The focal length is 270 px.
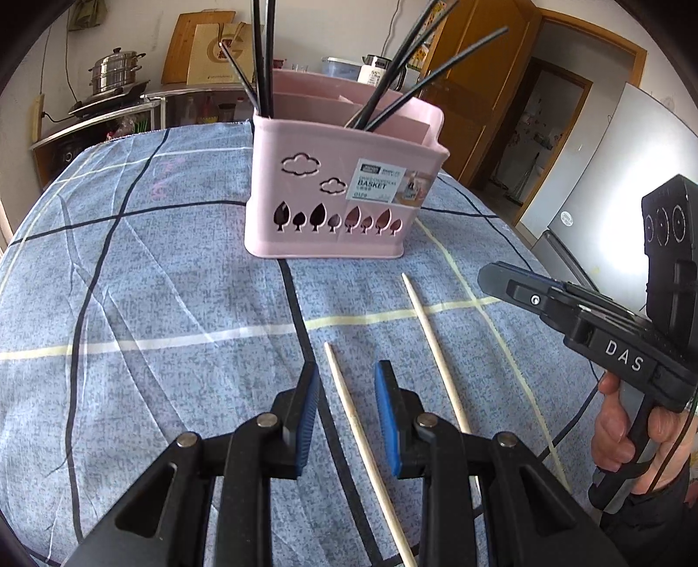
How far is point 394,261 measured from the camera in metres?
0.244

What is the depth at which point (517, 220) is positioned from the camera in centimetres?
242.9

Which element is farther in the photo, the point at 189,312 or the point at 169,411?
the point at 189,312

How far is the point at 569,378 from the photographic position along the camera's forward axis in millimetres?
203

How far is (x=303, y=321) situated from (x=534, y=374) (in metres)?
0.210

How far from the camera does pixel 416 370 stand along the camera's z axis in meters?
0.173

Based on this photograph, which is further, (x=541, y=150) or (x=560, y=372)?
(x=541, y=150)

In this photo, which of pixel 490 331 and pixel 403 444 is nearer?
pixel 403 444

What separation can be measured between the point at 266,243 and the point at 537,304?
0.626 ft

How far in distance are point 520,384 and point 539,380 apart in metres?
0.032

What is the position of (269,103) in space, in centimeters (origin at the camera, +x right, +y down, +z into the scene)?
(-5.1, -13.3, 14.0)

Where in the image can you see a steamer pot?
(115, 73)

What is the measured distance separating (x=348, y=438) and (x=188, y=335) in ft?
0.369

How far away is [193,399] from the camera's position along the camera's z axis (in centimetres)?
12.2

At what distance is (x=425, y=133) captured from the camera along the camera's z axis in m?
0.195

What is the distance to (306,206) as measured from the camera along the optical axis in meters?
0.185

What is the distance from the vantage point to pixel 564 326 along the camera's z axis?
0.299ft

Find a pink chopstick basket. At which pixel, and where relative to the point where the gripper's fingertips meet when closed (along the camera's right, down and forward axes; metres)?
(341,188), offset (-0.002, -0.114, 0.049)

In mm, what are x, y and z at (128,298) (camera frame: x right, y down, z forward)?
(-153, -1, 144)
